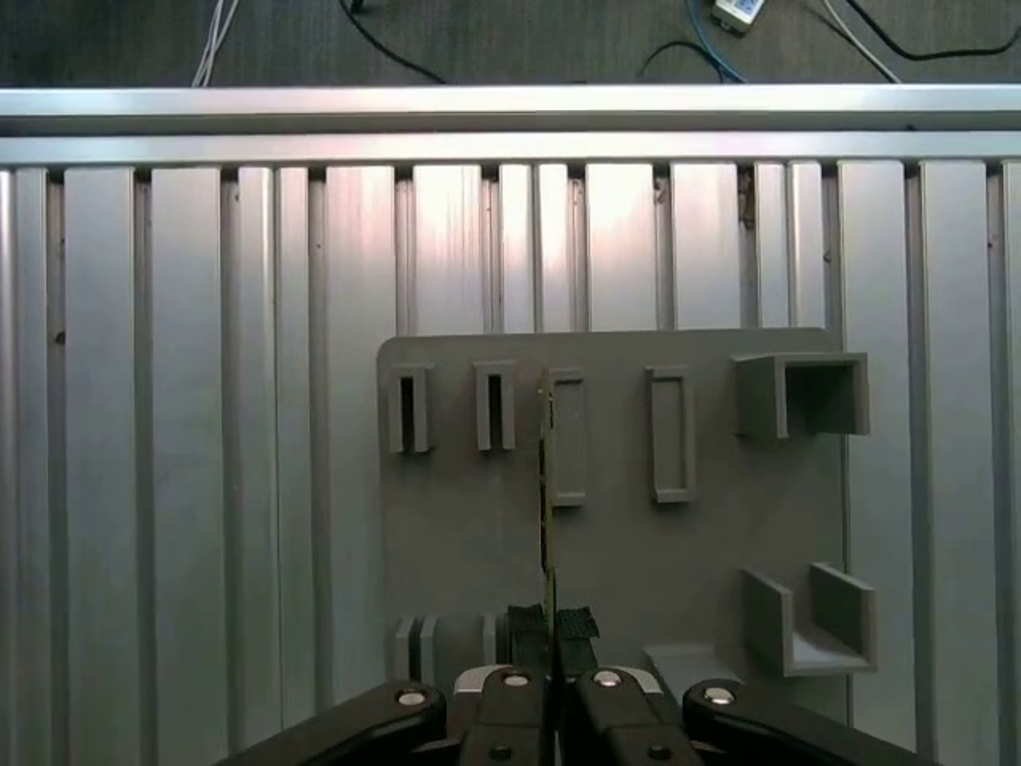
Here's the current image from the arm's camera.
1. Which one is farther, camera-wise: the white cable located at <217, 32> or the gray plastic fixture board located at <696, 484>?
The white cable.
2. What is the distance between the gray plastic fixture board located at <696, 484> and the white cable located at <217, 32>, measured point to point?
1244 millimetres.
